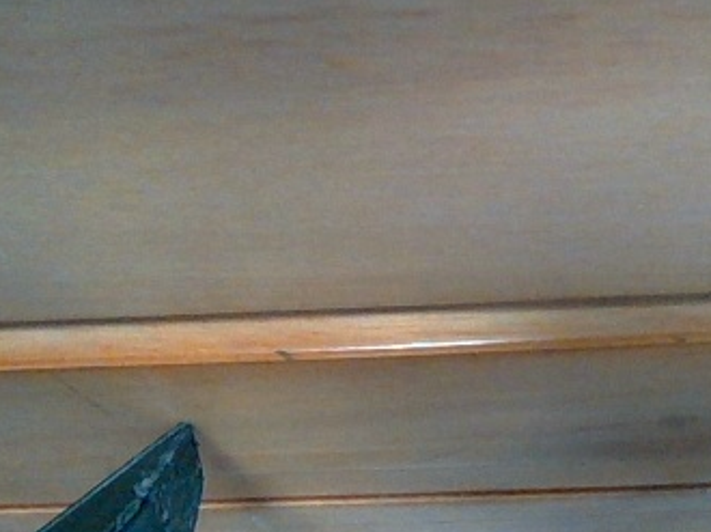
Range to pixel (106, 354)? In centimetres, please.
roughly 9.2 cm

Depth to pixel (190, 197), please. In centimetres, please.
roughly 7.3 cm

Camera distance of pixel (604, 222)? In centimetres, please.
roughly 7.1 cm

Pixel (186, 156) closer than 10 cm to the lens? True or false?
true

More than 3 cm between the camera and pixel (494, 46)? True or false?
true

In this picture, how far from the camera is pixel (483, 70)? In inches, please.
roughly 2.4 in

